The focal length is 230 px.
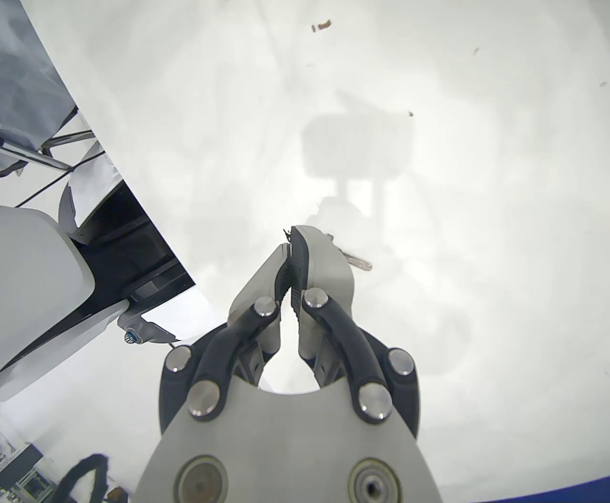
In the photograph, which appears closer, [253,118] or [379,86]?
[379,86]

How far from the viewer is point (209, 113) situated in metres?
0.17

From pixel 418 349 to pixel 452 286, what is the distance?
6.8cm

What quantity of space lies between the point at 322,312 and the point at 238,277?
5.99 inches

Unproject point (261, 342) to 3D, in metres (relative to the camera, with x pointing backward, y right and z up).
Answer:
(-0.080, -0.013, -0.035)

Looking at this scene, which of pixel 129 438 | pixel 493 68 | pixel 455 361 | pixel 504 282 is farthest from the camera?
pixel 129 438

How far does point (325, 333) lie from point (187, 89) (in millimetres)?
202

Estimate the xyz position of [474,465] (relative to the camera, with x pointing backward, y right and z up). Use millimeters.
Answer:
(-224, 202, -249)

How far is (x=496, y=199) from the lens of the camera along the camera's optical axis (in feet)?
0.47

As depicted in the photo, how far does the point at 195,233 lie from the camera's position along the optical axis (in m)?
0.21

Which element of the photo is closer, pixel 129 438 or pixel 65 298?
pixel 65 298

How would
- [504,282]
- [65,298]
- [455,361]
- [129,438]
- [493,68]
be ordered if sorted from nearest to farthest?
[493,68], [504,282], [455,361], [65,298], [129,438]

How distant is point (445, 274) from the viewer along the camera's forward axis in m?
0.17

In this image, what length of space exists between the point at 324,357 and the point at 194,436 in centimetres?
4.6

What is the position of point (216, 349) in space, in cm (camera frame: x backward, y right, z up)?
(-6.8, -2.4, -3.2)

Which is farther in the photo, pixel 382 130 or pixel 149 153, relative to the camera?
pixel 149 153

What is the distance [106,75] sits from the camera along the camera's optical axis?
183 mm

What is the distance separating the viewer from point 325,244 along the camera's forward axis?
106 millimetres

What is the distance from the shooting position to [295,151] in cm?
16.7

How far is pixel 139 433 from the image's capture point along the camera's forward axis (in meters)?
1.89

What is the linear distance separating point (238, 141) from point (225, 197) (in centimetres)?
4.7

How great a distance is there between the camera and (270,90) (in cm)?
15.7

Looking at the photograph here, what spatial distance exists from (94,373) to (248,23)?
2.60 meters
